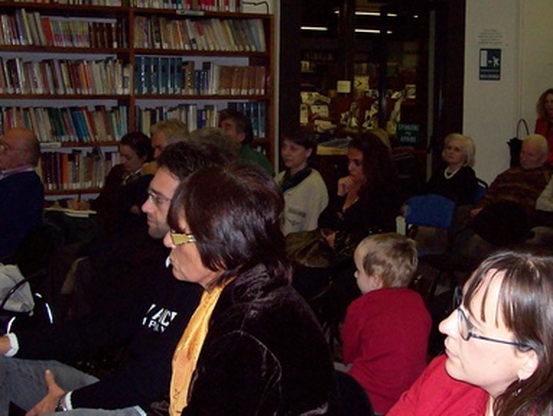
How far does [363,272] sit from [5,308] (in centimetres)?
192

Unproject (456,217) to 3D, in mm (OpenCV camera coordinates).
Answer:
(1227, 64, 5593)

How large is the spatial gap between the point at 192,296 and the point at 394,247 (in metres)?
1.26

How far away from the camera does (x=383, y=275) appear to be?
340 centimetres

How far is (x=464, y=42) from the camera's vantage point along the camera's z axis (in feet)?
28.0

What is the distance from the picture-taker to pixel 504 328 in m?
1.46

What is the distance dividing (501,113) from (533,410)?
303 inches

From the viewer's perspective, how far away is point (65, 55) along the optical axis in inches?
266

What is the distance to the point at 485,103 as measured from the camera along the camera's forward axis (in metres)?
8.69

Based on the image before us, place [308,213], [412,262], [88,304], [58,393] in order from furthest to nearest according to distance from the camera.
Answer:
[308,213], [88,304], [412,262], [58,393]

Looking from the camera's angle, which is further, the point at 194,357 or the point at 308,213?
the point at 308,213

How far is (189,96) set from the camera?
6853 millimetres

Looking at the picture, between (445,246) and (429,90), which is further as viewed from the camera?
(429,90)

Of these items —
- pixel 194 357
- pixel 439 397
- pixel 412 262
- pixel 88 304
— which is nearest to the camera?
pixel 439 397

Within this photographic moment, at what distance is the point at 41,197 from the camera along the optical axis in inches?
196

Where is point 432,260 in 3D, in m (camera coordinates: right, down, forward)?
(0.98, 0.33, 5.19)

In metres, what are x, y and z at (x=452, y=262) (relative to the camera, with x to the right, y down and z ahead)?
(1.09, 0.33, 5.08)

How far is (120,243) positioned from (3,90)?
225cm

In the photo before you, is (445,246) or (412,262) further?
(445,246)

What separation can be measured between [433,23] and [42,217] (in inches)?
196

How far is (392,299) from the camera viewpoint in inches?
125

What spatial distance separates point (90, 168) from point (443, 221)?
2863 millimetres

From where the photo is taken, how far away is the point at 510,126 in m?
8.76
